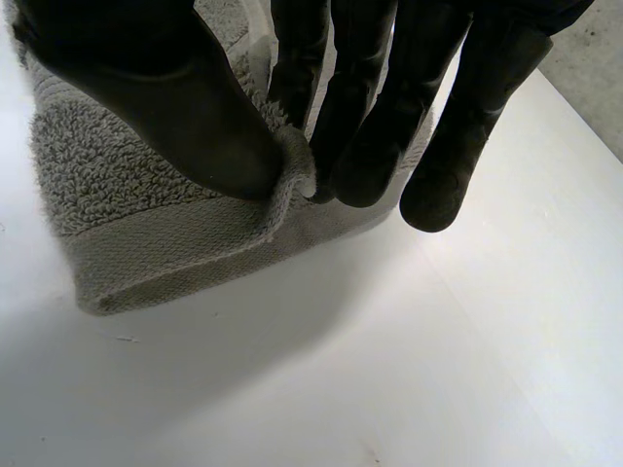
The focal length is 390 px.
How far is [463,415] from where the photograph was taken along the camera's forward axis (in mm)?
187

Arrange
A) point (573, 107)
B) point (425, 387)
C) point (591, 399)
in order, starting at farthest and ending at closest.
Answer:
point (573, 107)
point (591, 399)
point (425, 387)

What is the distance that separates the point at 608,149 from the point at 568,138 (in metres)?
0.14

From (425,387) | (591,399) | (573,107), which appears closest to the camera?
(425,387)

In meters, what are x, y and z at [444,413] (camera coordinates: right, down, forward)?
(0.065, 0.088, 0.182)

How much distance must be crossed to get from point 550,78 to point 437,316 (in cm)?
59.0

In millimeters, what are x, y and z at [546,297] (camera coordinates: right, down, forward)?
(175, 49, 279)

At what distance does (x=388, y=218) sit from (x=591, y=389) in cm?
17.9

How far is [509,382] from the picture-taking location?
0.706ft

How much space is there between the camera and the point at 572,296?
0.982 feet

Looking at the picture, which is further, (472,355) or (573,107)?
(573,107)

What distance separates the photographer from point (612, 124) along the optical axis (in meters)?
0.58

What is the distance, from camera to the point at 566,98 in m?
0.60

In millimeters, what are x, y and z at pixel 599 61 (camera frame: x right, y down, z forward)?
(433, -251, 565)

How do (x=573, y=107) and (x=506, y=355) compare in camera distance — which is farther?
(x=573, y=107)

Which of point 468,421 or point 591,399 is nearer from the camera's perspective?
point 468,421

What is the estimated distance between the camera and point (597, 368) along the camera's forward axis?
0.874 feet

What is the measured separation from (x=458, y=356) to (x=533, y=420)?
5.9 cm

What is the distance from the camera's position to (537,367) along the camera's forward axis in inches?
9.22

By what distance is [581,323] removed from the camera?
0.935 ft

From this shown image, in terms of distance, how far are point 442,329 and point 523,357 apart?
0.219 feet

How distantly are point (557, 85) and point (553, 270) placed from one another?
453 mm

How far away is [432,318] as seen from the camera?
0.21 meters
